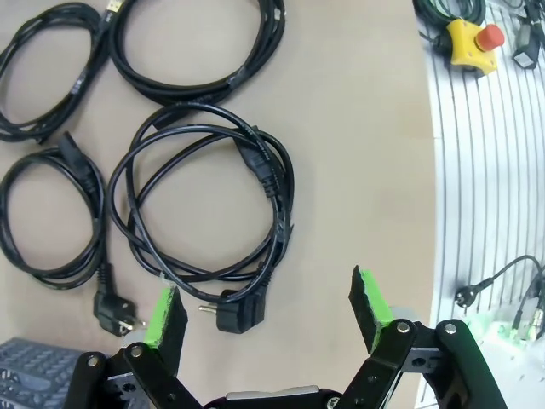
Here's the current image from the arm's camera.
point <451, 242> depth:
430 mm
camera range to point <411, 34>:
264 mm
sensor-to-point <202, 336> distance:
273 mm
